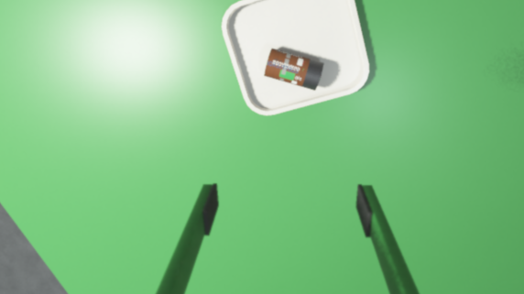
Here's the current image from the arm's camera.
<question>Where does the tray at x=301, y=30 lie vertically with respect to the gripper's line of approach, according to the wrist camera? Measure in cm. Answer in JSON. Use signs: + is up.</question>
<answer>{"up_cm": 2.3}</answer>
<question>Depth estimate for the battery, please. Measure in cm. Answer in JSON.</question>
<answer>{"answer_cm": 35.3}</answer>
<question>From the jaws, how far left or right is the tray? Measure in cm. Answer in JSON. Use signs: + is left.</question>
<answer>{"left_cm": -1.7}</answer>
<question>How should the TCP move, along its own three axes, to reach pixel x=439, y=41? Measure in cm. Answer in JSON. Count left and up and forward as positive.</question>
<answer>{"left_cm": -17.2, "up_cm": 1.2, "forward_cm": 28.5}</answer>
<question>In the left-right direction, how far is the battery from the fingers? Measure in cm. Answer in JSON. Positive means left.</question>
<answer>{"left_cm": -0.7}</answer>
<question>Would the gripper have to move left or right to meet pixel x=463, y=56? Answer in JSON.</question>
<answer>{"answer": "right"}</answer>
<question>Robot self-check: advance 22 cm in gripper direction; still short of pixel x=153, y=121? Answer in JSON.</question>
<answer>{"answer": true}</answer>
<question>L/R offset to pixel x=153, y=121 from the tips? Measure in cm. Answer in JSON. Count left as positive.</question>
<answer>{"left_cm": 17.1}</answer>
